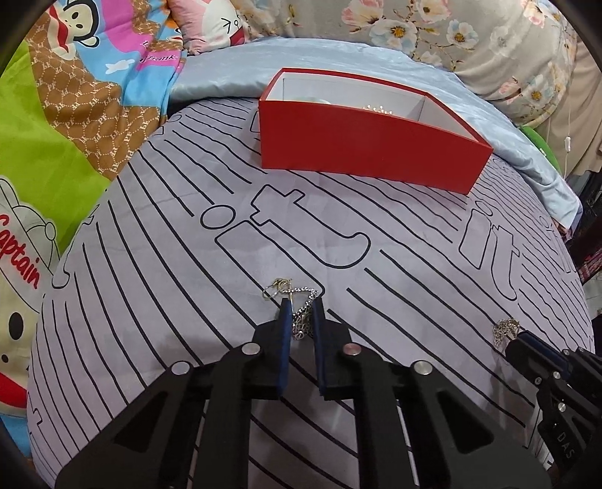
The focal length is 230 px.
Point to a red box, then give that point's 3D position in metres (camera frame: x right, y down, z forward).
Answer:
(369, 149), at (0.058, -0.081, 0.181)

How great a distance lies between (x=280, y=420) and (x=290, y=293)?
7.2 centimetres

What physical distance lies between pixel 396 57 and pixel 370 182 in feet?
3.15

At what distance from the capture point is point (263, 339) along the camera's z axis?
0.09 m

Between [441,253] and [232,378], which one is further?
[441,253]

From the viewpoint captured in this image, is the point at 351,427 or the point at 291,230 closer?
the point at 351,427

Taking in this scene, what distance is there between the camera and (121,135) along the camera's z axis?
25.8 cm

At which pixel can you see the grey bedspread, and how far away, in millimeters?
(375, 262), 149 millimeters

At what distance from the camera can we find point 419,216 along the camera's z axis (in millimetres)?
178

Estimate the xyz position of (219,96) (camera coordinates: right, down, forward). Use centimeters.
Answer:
(-13.1, -24.0, 30.3)

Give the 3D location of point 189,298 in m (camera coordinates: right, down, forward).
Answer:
(-0.066, 0.032, 0.123)

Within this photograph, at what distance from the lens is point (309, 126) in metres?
0.17

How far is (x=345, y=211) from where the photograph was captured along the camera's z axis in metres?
0.17

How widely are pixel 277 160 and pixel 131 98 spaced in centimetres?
32.5

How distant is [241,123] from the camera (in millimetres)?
254

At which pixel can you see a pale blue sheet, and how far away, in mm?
[226, 83], 287 mm

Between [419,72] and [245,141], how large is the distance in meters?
0.83

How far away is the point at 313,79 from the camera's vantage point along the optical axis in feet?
0.89

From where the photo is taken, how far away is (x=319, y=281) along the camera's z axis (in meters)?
0.14

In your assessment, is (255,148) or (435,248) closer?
(435,248)
